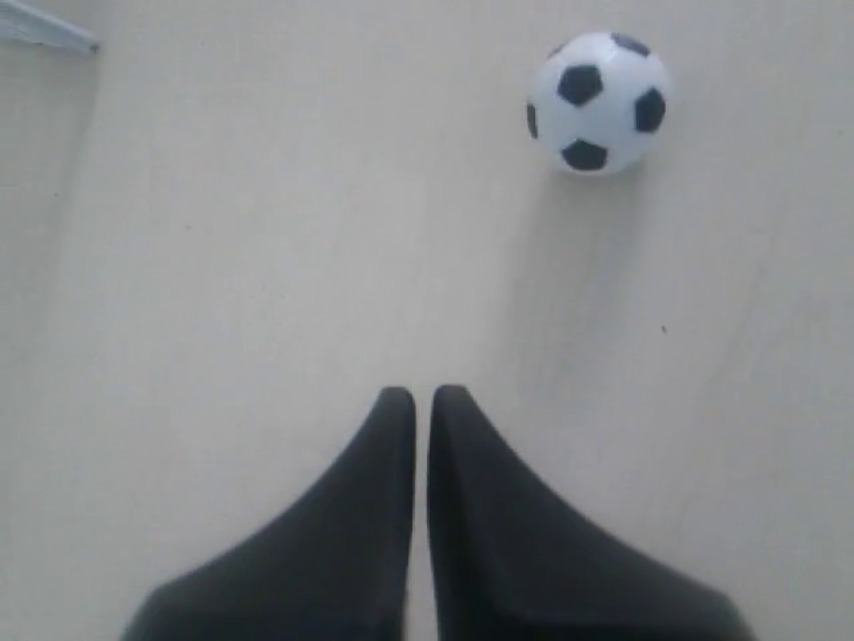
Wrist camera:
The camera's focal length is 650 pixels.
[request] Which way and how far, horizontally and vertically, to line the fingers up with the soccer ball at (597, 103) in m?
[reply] right by 0.037, up by 0.059
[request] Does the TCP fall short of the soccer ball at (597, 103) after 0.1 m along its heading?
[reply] no
